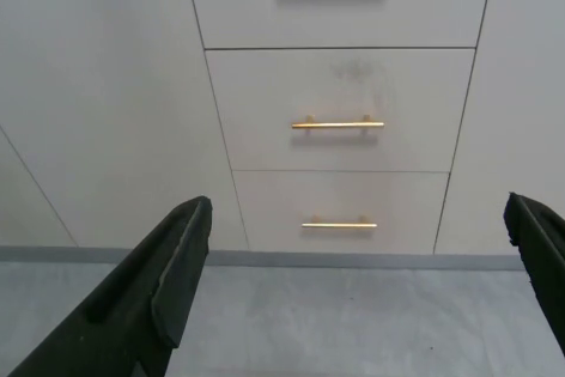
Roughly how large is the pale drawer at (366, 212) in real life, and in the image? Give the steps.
True span: about 41.4 cm
Opposite edges: (241, 211), (439, 213)
Apparent span = sqrt((439 - 241)^2 + (213 - 211)^2) = 198 px
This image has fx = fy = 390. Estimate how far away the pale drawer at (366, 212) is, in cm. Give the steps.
Distance from the camera = focal length * true span / apparent span = 390 * 41.4 / 198 = 81.5 cm
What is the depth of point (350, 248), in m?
0.900
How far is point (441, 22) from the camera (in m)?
0.564
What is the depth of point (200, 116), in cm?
67.8
